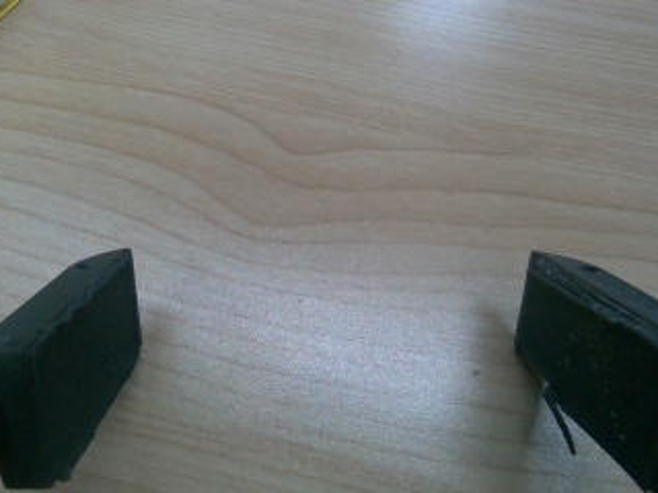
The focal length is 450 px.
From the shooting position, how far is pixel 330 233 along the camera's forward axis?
0.12m

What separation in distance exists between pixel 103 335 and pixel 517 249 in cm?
9.8

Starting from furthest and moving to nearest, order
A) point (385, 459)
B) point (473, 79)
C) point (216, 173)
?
point (473, 79), point (216, 173), point (385, 459)

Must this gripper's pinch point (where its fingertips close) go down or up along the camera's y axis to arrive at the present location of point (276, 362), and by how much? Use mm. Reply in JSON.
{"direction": "down", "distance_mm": 20}

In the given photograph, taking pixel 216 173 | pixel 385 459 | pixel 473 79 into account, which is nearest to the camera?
pixel 385 459

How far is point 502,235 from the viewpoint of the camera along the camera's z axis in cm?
11.9

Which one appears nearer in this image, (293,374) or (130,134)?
(293,374)

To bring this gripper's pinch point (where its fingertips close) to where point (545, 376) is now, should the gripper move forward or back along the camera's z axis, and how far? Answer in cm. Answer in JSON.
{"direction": "back", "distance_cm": 2.9}

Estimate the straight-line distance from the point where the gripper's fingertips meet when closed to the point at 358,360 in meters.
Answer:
0.02

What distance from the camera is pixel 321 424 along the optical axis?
9.5 cm

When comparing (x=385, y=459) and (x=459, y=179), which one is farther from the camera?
(x=459, y=179)

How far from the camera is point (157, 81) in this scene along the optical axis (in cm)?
13.6

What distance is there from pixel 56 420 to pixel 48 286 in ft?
0.07

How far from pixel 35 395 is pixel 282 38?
0.13m

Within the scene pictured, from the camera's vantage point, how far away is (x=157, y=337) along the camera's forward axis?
0.10 meters

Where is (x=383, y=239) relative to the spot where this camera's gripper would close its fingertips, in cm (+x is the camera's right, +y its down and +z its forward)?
(1.5, -0.8, 0.4)

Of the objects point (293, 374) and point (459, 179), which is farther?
point (459, 179)

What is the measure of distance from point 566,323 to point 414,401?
0.119 ft

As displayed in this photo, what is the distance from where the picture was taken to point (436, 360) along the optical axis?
4.06 inches

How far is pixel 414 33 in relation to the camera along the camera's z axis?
154 mm

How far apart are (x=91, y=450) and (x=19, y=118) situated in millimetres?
100

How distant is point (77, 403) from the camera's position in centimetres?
6.3

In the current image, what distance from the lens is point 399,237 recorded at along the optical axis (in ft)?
0.38

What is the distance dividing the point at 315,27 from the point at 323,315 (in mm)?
103

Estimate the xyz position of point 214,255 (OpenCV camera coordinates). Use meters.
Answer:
(-0.029, 0.002, 0.110)

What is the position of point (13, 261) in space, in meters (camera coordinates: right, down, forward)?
(-0.079, 0.004, 0.105)

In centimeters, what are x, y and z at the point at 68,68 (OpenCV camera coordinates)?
(-8.4, -5.7, 13.6)
